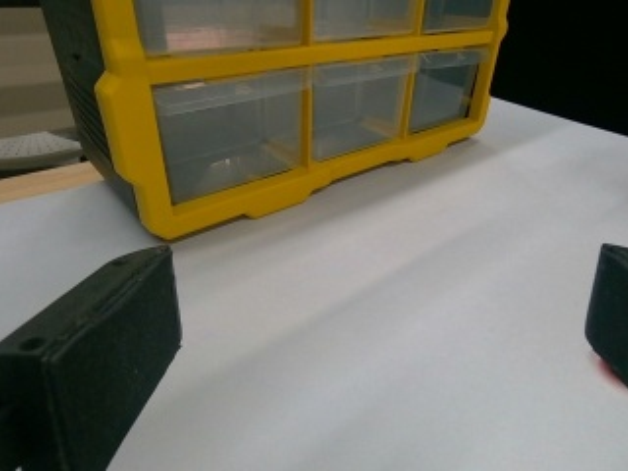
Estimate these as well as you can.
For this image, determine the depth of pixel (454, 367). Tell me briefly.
Estimated at 8.6 inches.
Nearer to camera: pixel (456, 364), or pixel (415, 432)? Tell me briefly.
It looks like pixel (415, 432) is nearer.
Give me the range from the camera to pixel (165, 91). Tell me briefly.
9.9 inches from the camera.
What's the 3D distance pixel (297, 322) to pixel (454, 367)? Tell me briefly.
Just about 3.5 inches.
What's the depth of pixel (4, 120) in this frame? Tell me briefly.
Depth: 45.9 inches.
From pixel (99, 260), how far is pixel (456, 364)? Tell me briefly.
Roughly 9.1 inches in a straight line.
